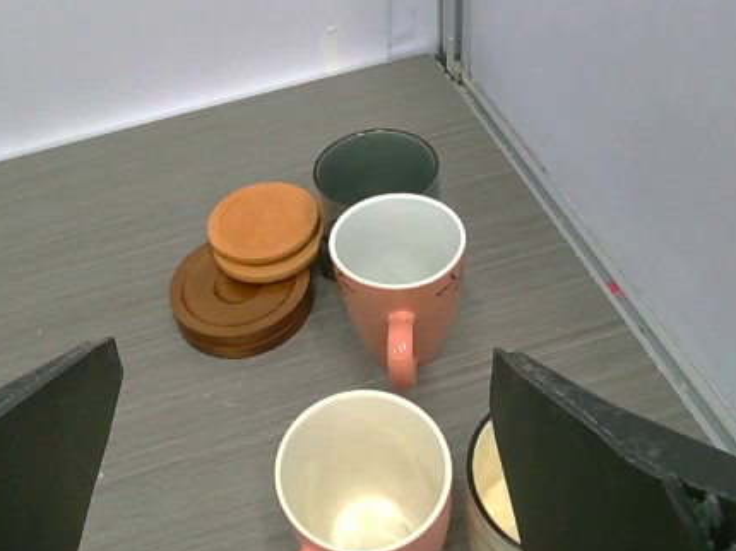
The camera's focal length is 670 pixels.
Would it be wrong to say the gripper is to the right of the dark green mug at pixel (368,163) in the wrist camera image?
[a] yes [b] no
a
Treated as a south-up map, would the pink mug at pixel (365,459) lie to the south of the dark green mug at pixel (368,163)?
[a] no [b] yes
a
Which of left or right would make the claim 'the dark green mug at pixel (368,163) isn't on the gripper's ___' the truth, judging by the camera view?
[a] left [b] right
a
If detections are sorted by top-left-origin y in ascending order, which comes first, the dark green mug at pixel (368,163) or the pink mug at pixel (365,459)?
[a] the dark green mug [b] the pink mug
a
